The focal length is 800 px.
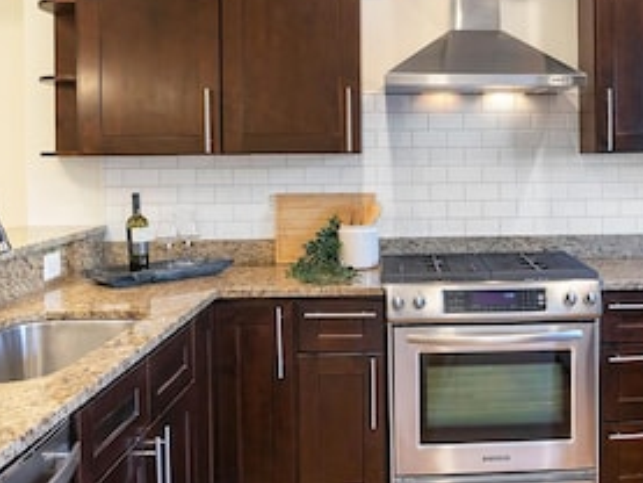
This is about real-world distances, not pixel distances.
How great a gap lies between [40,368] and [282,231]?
4.35 ft

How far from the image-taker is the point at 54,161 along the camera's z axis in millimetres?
3874

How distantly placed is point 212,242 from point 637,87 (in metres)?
2.01

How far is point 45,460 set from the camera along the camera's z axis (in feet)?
5.64

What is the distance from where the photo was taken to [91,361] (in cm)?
209

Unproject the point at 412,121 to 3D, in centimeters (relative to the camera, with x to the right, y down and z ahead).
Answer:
(42, -55, 364)

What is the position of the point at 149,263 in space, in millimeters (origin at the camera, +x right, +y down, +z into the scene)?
(-711, 88, 3582)

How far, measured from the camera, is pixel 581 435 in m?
2.96

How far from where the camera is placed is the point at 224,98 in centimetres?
334

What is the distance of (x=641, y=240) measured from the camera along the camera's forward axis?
356 cm

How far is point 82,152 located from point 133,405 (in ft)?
4.91

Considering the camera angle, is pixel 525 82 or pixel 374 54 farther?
pixel 374 54

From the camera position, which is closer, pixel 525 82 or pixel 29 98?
pixel 525 82

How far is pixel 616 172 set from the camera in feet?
11.7

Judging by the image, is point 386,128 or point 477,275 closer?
point 477,275

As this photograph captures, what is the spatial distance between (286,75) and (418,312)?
113 cm

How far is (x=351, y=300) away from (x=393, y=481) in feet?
2.28

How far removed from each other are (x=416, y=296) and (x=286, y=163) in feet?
3.52

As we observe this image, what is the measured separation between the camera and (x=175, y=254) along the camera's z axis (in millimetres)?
3756

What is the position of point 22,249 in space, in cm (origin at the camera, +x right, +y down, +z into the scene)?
(-103, 2, 303)

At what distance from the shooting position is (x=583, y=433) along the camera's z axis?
2.96 metres
